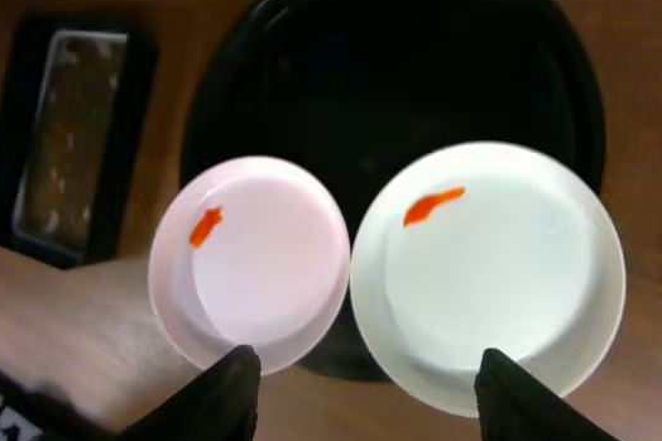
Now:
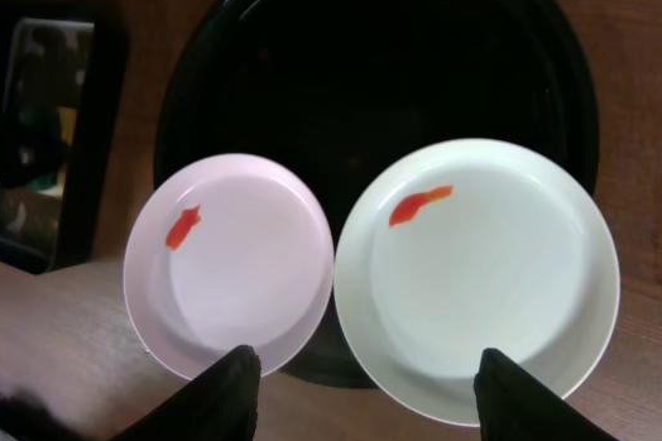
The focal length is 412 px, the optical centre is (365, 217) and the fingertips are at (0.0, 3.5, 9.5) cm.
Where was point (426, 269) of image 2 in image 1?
[438, 268]
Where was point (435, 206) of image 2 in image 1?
[447, 207]
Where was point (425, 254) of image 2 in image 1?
[437, 253]
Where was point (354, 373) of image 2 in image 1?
[367, 367]
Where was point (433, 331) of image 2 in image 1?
[445, 327]
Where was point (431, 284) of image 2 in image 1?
[443, 283]
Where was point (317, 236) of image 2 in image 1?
[333, 237]
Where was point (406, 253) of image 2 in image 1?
[419, 252]
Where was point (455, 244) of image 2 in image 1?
[467, 244]
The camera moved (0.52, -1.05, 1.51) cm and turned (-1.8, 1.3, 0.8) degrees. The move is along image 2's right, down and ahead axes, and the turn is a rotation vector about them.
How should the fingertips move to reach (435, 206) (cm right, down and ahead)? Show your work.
In image 1: (447, 207)
Lens distortion: small
With the camera's turn undone = (447, 207) rotated by (1.8, -1.3, -0.8) degrees = (437, 193)
Shift in y = 193 − 206 = -13 px
Pixels from centre = 193 − 217 = -24 px
Depth = (focal length × move down − pixels from centre × move ahead) / shift = (412 × (-1.05) − (-24) × 1.51) / (-13) = (-432.6 − (-36.24)) / (-13) = -396.36 / (-13) = 30.5 cm
Right of the camera = (x − centre x) × depth / focal length = (435 − 365) × 30.5 / 412 = 5.2 cm
Down from the camera = (y − centre y) × depth / focal length = (206 − 217) × 30.5 / 412 = -0.8 cm
Offset = (right, down, depth) − fingertips = (5.2, -0.8, 30.5) − (0.0, 3.5, 9.5) = (5.2, -4.3, 21.0) cm
Would the fingertips close on that exact spot? no
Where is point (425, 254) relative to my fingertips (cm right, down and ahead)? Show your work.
In image 1: (437, 253)
Lens distortion: small
With the camera's turn undone = (437, 253) rotated by (1.8, -1.3, -0.8) degrees = (428, 239)
Shift in y = 239 − 254 = -15 px
Pixels from centre = 239 − 217 = 22 px
Depth = (focal length × move down − pixels from centre × move ahead) / shift = (412 × (-1.05) − 22 × 1.51) / (-15) = (-432.6 − 33.22) / (-15) = -465.82 / (-15) = 31.1 cm
Right of the camera = (x − centre x) × depth / focal length = (425 − 365) × 31.1 / 412 = 4.5 cm
Down from the camera = (y − centre y) × depth / focal length = (254 − 217) × 31.1 / 412 = 2.8 cm
Offset = (right, down, depth) − fingertips = (4.5, 2.8, 31.1) − (0.0, 3.5, 9.5) = (4.5, -0.7, 21.6) cm
Would the fingertips close on that exact spot? no
